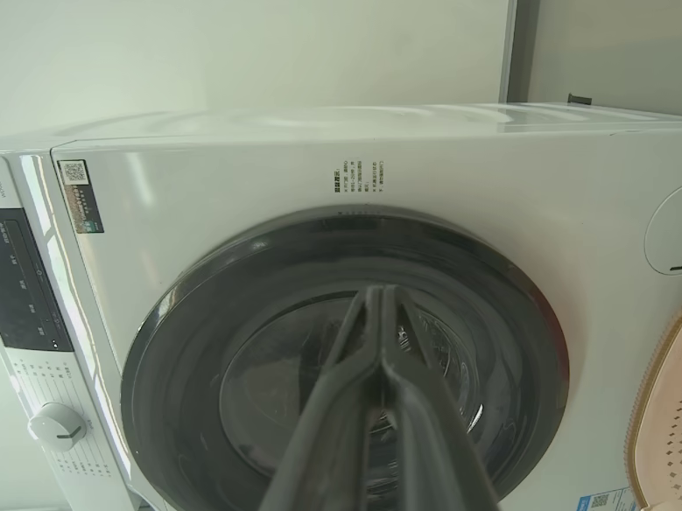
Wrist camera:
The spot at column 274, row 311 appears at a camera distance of 448 millimetres.
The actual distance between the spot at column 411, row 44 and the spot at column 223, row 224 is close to 757 millimetres.
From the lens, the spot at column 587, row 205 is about 416 millimetres away.
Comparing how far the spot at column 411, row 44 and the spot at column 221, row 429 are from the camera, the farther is the spot at column 411, row 44.
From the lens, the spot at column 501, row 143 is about 402 millimetres away.
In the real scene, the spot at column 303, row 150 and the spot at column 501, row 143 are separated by 185 millimetres, point to point.
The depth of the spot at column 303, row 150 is 401 millimetres.
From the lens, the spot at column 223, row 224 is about 424 millimetres away.
